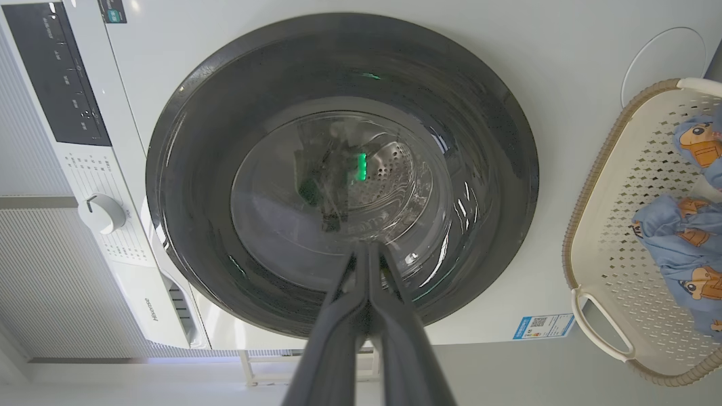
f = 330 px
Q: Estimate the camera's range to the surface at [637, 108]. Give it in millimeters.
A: 367 mm
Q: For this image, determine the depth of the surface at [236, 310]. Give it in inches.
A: 19 in
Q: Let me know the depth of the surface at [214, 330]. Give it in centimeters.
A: 58 cm
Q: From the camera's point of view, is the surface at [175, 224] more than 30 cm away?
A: yes
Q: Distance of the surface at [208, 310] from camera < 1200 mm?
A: yes
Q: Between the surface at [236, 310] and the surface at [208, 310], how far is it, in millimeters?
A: 93 mm
